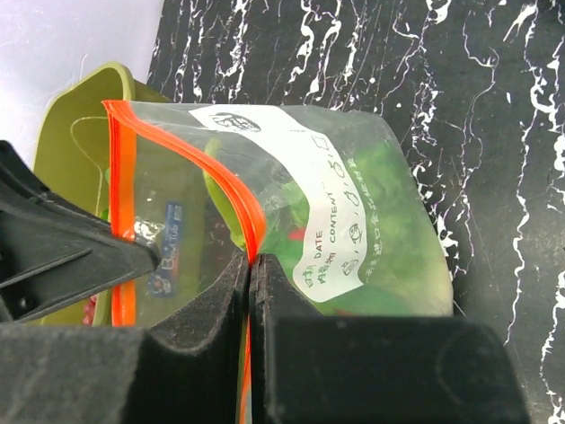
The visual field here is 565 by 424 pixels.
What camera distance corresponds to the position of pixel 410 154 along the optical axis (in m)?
0.396

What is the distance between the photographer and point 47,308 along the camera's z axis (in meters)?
0.209

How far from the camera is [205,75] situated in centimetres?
64.1

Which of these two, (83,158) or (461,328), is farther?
(83,158)

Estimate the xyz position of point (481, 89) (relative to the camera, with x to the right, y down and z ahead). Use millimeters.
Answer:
(183, -113, 363)

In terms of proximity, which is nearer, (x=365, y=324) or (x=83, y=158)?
(x=365, y=324)

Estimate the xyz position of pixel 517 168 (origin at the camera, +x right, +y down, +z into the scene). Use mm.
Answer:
(199, -37, 332)

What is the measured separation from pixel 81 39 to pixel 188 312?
0.771 m

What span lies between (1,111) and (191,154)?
2.107ft

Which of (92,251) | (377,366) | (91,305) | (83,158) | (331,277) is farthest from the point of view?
(83,158)

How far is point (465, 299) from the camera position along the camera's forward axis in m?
0.339

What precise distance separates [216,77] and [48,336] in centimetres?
63.5

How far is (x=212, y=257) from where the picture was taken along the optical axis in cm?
22.2

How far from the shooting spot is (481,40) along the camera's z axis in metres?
0.371

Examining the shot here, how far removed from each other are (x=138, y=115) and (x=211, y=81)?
0.489 meters

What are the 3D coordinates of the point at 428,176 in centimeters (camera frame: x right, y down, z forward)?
(14.1, -3.4, 37.9)

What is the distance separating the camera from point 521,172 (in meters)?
0.331

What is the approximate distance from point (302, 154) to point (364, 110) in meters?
0.279

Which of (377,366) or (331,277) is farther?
(331,277)

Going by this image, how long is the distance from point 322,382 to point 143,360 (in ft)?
0.066

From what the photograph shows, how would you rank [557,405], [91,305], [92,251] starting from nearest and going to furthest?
[92,251] < [557,405] < [91,305]

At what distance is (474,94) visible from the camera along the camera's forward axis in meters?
0.366

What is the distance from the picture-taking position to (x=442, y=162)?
0.374 meters
